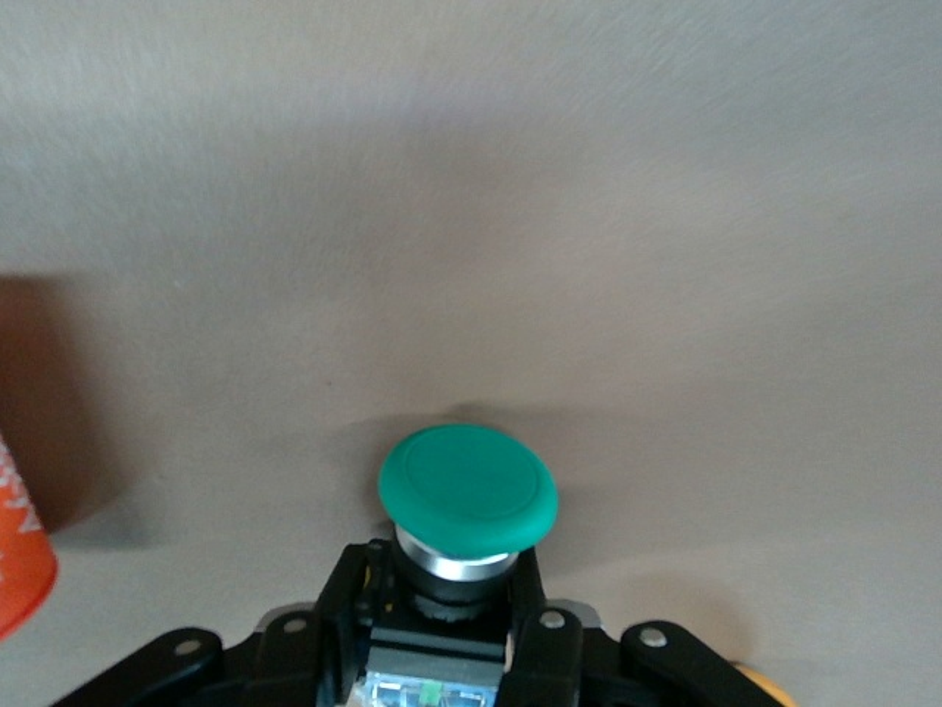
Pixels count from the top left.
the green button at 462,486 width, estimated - 3.8 cm
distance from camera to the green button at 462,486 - 12.3 cm
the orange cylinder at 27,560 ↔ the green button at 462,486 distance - 10.7 cm
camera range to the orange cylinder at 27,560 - 13.6 cm
